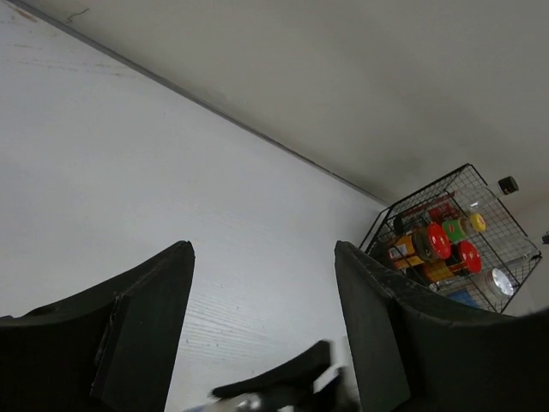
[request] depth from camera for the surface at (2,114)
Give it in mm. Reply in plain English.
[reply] From where the picture was taken, the surface at (2,114) is about 425 mm away.
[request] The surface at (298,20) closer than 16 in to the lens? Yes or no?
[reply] no
